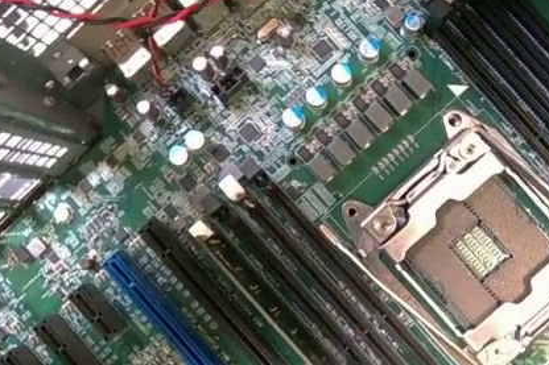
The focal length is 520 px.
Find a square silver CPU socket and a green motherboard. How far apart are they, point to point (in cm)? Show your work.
Square silver CPU socket: at (490, 247), depth ≈ 21.2 cm
Green motherboard: at (277, 111), depth ≈ 21.7 cm
Gap across the image ≈ 10.4 cm
Depth gap = 21.7 - 21.2 = 0.5 cm
Straight-line distance = sqrt(gap across the image^2 + depth gap^2) = sqrt(10.4^2 + 0.5^2) = 10.4 cm
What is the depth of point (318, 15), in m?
0.215
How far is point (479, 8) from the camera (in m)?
0.207
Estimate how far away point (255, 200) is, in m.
0.213
